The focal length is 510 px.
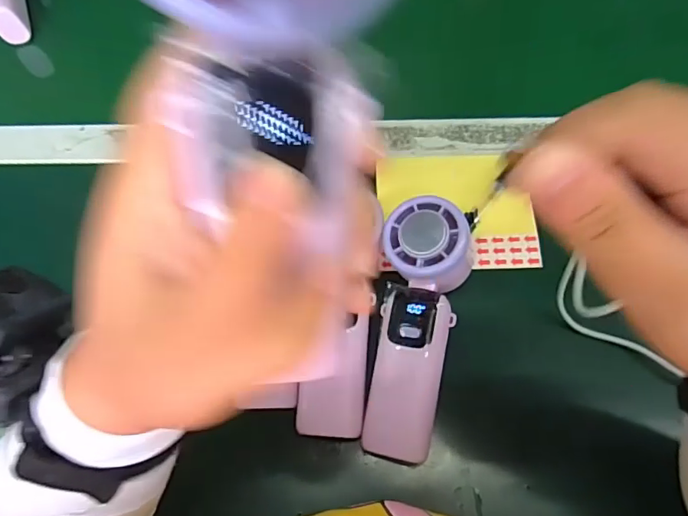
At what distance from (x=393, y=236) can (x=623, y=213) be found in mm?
213

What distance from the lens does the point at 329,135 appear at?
122 millimetres

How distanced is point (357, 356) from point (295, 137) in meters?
0.236

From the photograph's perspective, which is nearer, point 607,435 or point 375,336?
point 375,336

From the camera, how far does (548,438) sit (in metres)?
0.426

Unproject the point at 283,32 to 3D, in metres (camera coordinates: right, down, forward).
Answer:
(-0.012, -0.043, 0.098)

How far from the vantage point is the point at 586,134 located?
5.23 inches

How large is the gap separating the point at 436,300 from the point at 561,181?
0.667ft

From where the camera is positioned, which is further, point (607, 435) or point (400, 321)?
point (607, 435)

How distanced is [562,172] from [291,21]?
7.8cm

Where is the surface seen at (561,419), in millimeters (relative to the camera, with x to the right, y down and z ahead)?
(179, 133, 419)

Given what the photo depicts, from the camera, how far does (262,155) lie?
0.118 m

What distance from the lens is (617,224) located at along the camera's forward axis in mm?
128

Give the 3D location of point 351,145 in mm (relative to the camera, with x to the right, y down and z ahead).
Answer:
(2, -29, 130)

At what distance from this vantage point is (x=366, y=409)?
32.5 centimetres

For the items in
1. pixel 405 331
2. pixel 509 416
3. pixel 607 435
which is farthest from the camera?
pixel 509 416

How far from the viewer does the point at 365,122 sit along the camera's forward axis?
0.130 meters

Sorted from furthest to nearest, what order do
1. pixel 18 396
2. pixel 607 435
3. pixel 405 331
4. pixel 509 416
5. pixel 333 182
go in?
pixel 509 416, pixel 607 435, pixel 405 331, pixel 18 396, pixel 333 182

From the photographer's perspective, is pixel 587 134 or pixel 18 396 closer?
pixel 587 134

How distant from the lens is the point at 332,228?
5.44 inches

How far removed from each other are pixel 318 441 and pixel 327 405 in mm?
28

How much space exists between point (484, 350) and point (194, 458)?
266 mm

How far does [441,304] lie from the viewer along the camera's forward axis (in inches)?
13.01
